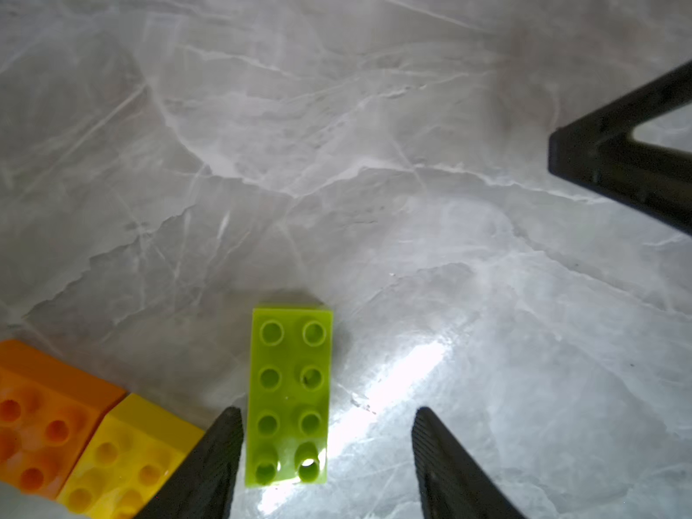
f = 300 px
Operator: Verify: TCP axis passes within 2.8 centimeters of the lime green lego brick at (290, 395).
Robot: Yes
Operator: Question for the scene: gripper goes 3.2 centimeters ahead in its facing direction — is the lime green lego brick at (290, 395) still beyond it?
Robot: No
